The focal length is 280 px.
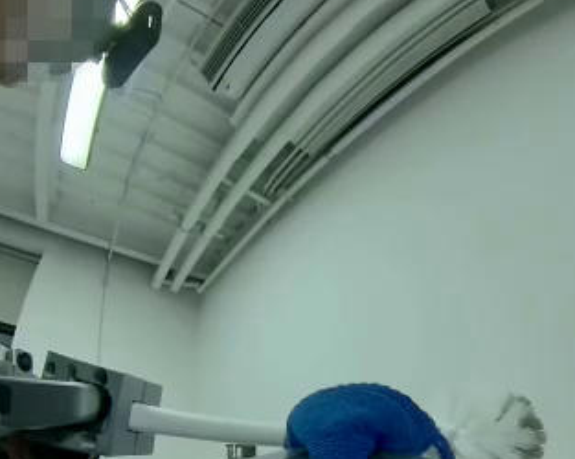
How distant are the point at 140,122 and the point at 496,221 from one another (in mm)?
2086

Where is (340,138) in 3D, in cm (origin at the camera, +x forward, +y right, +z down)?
(154.2, 27.4, -50.2)

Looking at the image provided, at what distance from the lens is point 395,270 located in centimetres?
96.1

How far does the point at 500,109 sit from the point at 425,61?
573 millimetres

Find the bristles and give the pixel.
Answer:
(515, 437)

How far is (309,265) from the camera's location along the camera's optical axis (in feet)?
4.729

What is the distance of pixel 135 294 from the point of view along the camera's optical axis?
2.519 metres

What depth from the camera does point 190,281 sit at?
9.040 feet

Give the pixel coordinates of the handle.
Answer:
[206,426]

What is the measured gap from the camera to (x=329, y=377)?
0.994 metres

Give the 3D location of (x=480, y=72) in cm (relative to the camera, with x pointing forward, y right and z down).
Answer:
(104.0, 78.5, -75.4)

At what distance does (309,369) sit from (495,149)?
1146mm

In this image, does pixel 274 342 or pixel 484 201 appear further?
pixel 274 342

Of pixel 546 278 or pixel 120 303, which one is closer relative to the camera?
pixel 546 278

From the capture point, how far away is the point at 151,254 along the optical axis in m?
2.641

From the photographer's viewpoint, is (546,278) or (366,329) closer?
(546,278)

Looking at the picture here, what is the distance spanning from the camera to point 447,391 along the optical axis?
0.593 meters

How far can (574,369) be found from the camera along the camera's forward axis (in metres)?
0.361

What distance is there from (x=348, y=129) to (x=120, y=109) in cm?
144.0
